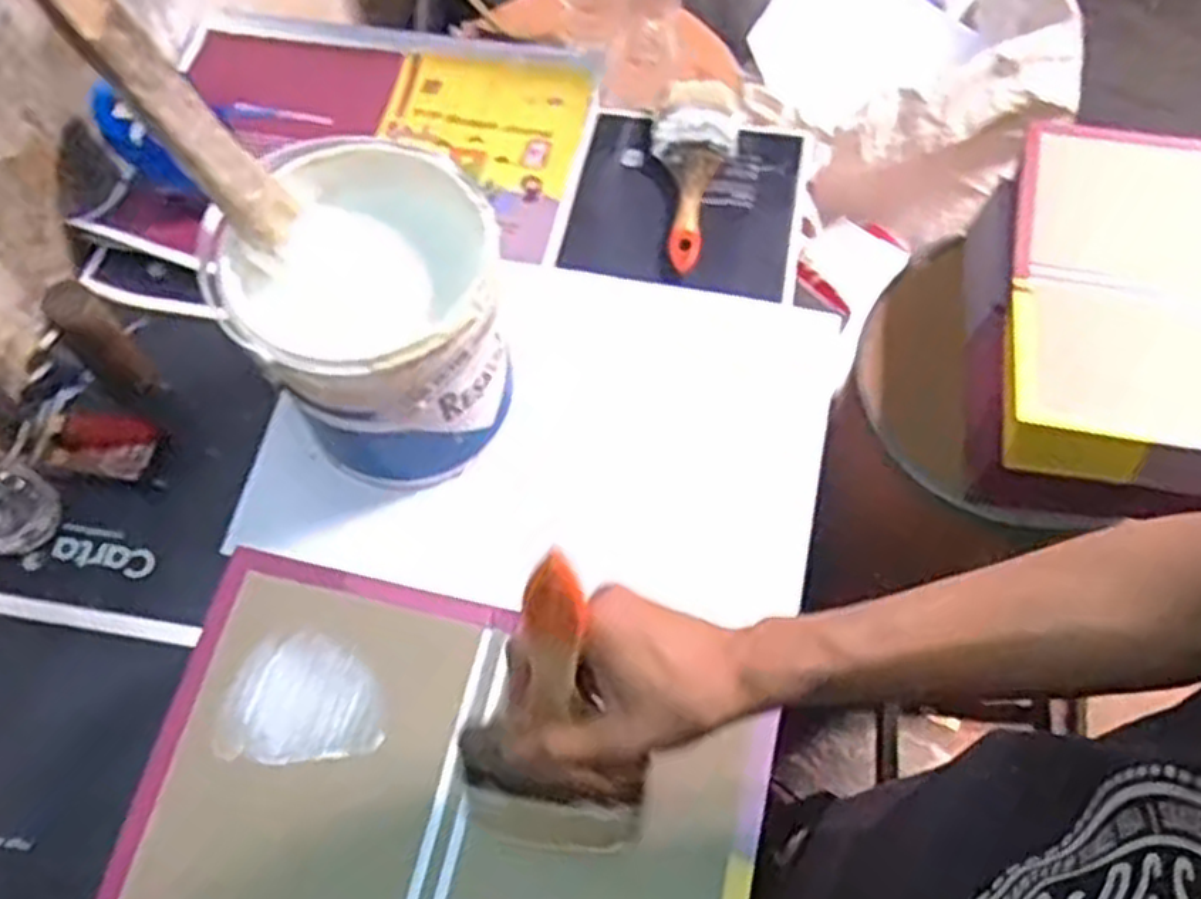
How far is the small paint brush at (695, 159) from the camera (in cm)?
88.6
